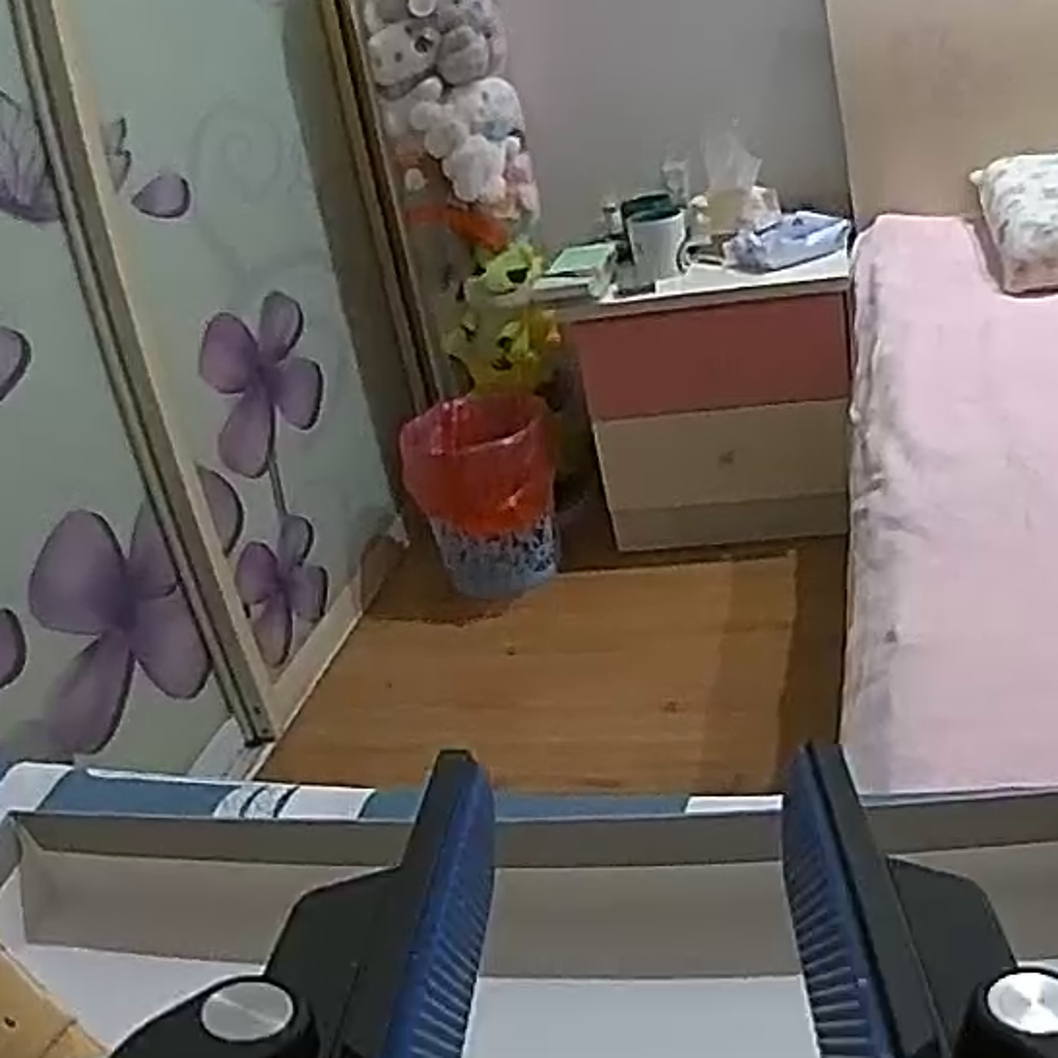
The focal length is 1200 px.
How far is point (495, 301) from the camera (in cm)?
202.6
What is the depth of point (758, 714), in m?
1.590
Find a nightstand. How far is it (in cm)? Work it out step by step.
Position in the image: (712, 382)
Edges: (703, 267), (729, 543)
Apparent size = √((729 − 703)² + (543 − 267)²) = 277 px
Actual size ≈ 46.4 cm
Depth = focal length × actual size / apparent size = 1200 × 46.4 / 277 = 201.0 cm
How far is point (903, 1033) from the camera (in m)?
0.077
